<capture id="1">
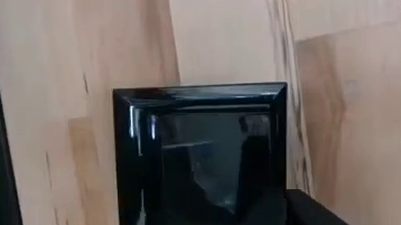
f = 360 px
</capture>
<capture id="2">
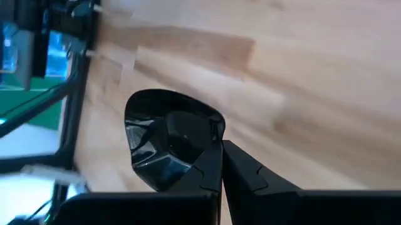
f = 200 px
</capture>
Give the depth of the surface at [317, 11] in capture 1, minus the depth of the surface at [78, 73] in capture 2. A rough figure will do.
-39 cm.

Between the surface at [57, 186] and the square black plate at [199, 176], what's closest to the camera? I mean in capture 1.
The square black plate at [199, 176].

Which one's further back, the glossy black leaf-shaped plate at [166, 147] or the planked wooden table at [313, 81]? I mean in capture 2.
The planked wooden table.

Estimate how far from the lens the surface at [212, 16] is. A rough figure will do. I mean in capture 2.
25 cm.

